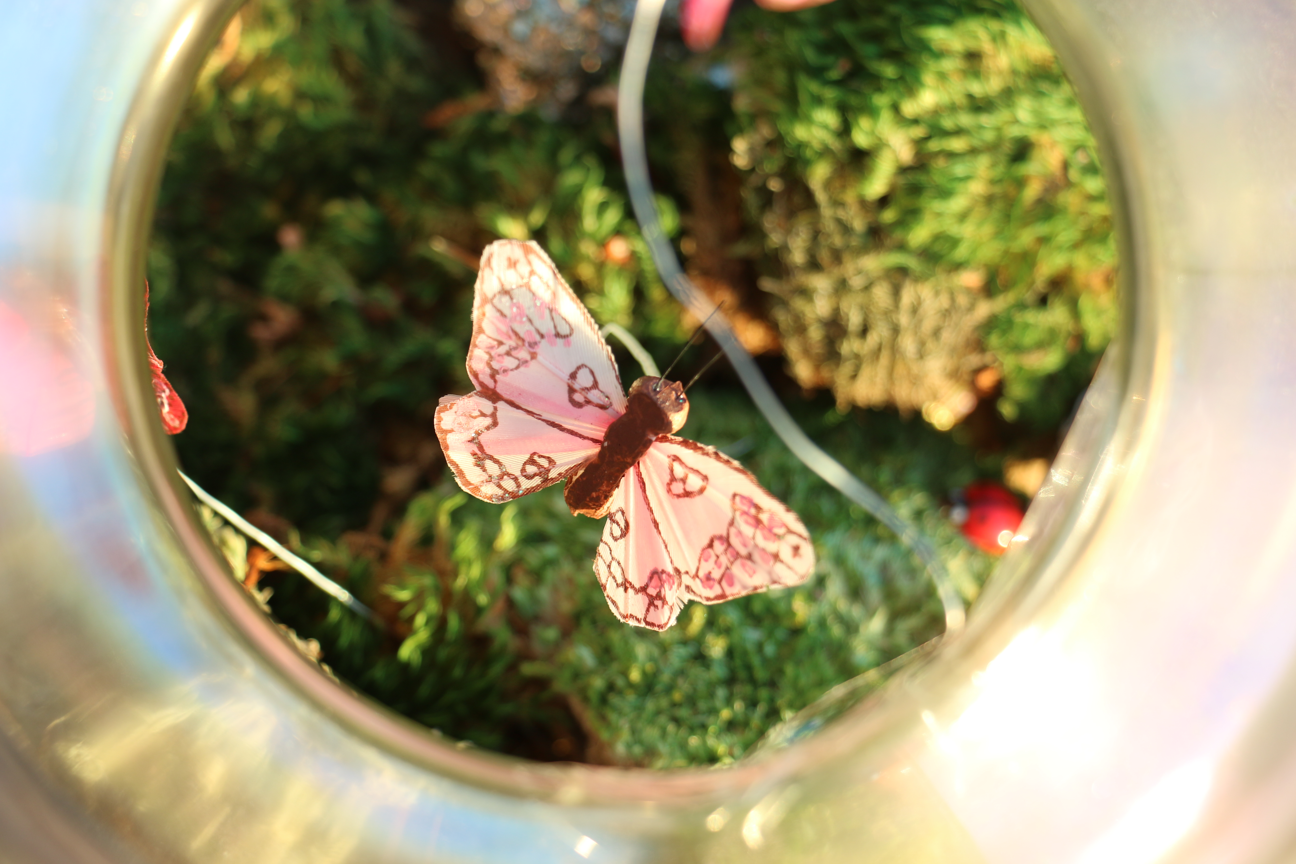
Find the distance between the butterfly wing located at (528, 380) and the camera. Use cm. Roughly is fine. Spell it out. Ten centimetres.
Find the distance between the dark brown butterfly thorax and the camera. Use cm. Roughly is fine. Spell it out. Ten centimetres.
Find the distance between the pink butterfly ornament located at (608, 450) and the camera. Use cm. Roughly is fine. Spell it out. Ten centimetres.
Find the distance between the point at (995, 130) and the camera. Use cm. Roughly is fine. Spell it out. Fourteen centimetres.
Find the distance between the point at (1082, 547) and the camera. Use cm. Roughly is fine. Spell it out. Nine centimetres.
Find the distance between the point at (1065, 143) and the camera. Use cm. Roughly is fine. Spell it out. Fourteen centimetres.
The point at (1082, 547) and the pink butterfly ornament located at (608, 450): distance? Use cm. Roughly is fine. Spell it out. Five centimetres.
